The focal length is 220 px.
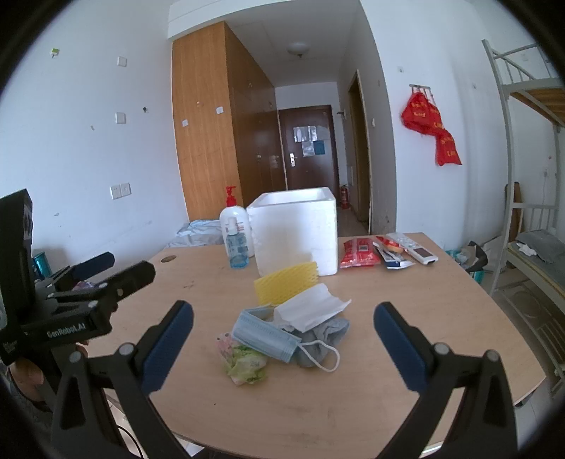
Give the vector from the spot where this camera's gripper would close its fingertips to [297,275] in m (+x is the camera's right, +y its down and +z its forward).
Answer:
(0.022, 0.022, 0.226)

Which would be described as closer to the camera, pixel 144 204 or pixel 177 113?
pixel 144 204

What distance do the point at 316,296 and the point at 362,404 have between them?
0.611 ft

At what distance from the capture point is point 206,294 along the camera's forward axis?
428mm

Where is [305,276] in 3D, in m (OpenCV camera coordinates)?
(0.038, 0.062, 0.361)

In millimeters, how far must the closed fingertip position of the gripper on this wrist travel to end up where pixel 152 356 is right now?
84

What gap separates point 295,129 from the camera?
3687 millimetres

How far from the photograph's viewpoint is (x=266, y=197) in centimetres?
52.9

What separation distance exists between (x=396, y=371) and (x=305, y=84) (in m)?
4.41

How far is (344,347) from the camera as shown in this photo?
26.0 centimetres

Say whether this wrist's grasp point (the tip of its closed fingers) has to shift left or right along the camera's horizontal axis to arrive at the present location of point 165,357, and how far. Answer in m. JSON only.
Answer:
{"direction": "left", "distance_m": 0.050}

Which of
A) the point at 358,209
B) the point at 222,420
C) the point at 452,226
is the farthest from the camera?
the point at 358,209

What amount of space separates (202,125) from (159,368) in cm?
194.8

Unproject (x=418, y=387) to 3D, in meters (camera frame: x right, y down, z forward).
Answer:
(0.051, 0.055, 0.055)

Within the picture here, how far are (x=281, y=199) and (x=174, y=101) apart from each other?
182.2cm

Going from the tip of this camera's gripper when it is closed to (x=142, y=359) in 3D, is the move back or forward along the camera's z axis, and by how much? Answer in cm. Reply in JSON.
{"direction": "back", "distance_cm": 7.1}

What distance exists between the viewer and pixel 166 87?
1.38 m

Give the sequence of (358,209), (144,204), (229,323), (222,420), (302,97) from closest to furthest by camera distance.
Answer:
(222,420) → (229,323) → (144,204) → (358,209) → (302,97)

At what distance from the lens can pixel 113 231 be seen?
1.05 m

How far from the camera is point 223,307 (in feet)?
1.25

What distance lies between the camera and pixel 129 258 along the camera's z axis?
117.7cm

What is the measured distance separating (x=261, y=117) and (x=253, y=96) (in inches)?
15.36

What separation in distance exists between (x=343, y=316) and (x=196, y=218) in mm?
1863

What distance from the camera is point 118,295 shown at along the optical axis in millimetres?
109

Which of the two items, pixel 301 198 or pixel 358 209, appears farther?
pixel 358 209

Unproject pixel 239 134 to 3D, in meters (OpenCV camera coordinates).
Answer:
(-0.386, -0.930, 1.724)

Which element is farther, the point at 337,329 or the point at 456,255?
the point at 456,255
